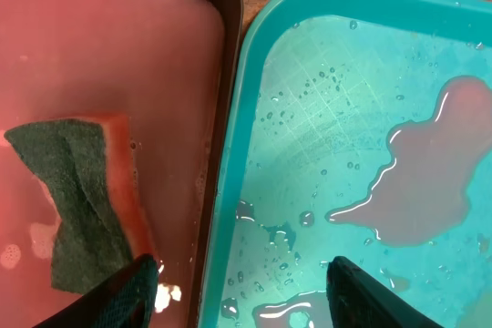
what's the side-to-side gap from the fingers to the light blue plate at (x=393, y=46)
Tell me briefly. -> I'd say 84 mm right.
my fingertips and the sponge at (x=73, y=149): how far apart? Tell me briefly. -> 101 mm.
Tell me the along-axis distance from the gripper's tips to the light blue plate at (x=393, y=46). Tell me briefly. -> About 105 mm along the axis.
Seen from my wrist camera, is the light blue plate at (x=393, y=46) above or below my line, and how far? Tell me briefly. -> That's 60 mm up, gripper frame.
